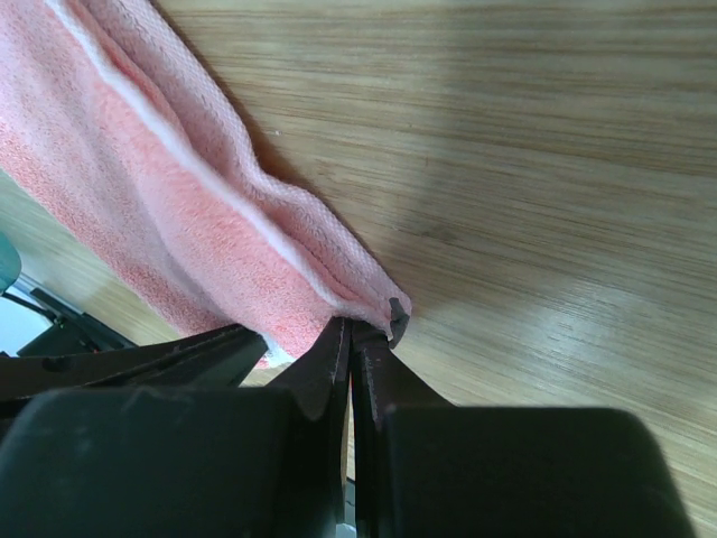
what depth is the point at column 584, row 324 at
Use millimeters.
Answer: 101 mm from the camera.
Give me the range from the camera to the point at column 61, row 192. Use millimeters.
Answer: The camera is 188 mm from the point at column 61, row 192.
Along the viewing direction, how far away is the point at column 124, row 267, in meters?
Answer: Estimated at 0.199 m.
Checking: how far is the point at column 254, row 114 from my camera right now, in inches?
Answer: Roughly 4.6 in from the viewpoint.
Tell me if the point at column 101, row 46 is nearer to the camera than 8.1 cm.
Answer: no
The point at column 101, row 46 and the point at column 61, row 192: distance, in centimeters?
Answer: Just about 9.2 cm.
